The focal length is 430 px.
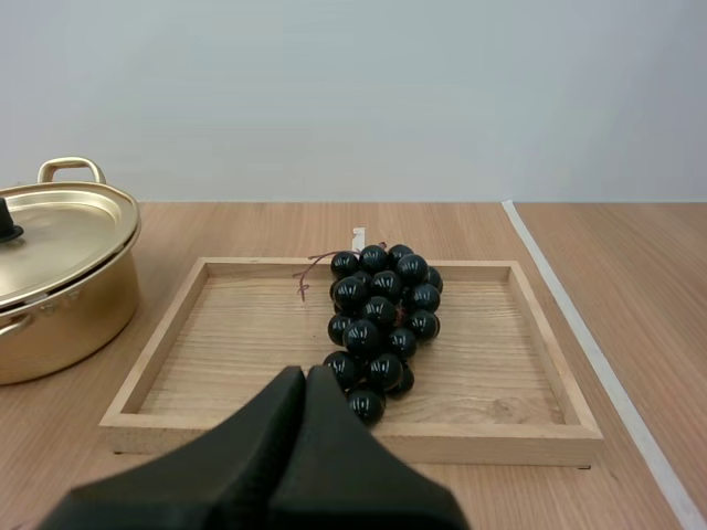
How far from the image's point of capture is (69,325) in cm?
26.4

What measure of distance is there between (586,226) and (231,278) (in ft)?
1.142

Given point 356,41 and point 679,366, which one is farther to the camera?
point 356,41

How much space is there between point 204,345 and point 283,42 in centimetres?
27.9

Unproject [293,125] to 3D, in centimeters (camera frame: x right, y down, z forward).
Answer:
(-6.4, -14.6, 43.4)

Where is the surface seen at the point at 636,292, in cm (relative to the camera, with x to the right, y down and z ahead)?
(22.8, 1.8, 34.5)

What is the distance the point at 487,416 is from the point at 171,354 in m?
0.203

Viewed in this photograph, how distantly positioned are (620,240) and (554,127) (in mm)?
129

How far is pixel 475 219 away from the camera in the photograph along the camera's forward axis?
447mm

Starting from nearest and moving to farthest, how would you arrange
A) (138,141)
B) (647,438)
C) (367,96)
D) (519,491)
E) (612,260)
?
(519,491) → (647,438) → (612,260) → (367,96) → (138,141)

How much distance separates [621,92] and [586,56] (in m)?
0.053

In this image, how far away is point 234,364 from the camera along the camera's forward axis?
0.905ft

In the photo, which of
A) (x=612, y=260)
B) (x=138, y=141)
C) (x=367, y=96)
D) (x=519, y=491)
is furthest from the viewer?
(x=138, y=141)

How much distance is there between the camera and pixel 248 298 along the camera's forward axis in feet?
1.086

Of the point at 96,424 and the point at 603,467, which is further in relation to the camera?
the point at 96,424

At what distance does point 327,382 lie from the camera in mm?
109

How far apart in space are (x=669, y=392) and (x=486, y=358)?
11.2 centimetres

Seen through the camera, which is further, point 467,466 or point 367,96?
point 367,96

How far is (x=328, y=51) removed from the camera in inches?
15.42

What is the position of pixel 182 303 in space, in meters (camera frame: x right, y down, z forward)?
(-0.124, 0.024, 0.306)

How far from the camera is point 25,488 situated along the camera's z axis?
219 millimetres

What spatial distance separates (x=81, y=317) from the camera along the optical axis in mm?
269

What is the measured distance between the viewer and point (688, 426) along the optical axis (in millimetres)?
243
